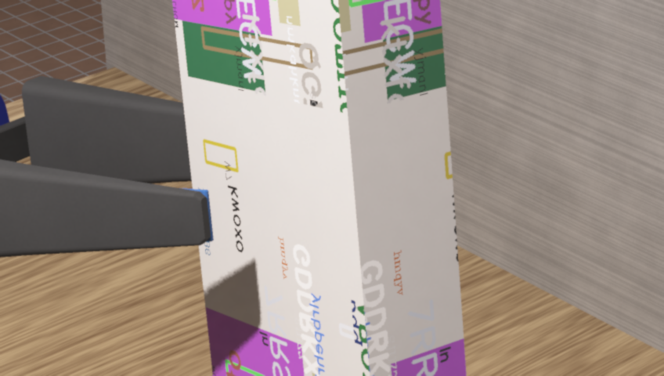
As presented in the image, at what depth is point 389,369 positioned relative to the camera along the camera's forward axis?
53.5 centimetres

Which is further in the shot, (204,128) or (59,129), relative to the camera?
(59,129)

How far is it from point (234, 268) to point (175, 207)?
0.152 ft

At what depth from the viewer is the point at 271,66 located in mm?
536

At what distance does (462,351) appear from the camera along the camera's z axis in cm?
55.1

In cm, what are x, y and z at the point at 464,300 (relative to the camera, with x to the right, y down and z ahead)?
(8.5, 7.2, 119.8)

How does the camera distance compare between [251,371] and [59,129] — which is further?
[59,129]

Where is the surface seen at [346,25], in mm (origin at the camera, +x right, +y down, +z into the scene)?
(4, -44, 506)

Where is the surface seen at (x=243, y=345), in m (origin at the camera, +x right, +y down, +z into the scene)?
(-0.028, 0.049, 0.584)

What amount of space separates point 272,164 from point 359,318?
0.176ft

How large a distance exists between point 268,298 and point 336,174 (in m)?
0.061

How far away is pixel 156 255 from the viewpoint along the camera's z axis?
4.126 ft

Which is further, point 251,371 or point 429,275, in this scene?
point 251,371

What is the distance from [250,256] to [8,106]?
934 millimetres

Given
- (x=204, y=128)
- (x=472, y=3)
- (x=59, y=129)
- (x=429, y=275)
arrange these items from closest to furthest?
(x=429, y=275)
(x=204, y=128)
(x=59, y=129)
(x=472, y=3)

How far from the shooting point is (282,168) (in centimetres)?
54.4

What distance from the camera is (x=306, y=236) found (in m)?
0.541

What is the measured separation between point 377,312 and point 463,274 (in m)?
0.702

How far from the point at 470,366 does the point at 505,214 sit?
125 mm

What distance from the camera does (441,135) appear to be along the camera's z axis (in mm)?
532

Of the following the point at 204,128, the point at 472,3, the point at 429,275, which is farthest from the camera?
the point at 472,3

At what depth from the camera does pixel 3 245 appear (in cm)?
56.5

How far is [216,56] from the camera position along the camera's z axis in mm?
559
